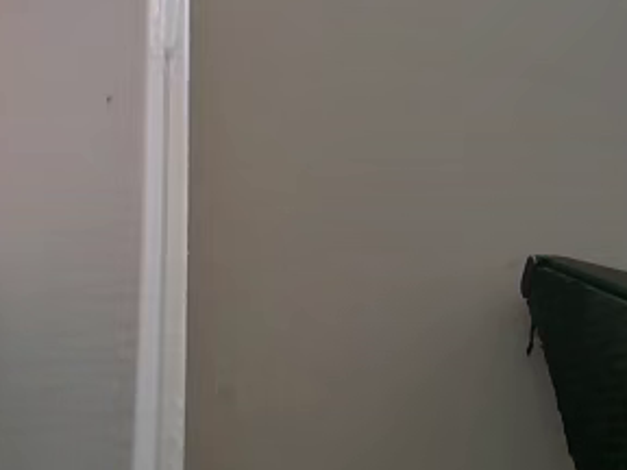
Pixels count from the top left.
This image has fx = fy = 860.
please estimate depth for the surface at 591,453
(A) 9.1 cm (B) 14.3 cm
A
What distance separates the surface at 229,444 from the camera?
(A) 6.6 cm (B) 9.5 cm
B
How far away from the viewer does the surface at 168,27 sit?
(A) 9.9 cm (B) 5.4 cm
A
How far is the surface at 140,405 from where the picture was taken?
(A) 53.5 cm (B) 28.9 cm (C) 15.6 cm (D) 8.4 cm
D
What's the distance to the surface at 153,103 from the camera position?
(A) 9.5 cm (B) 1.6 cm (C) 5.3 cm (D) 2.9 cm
A
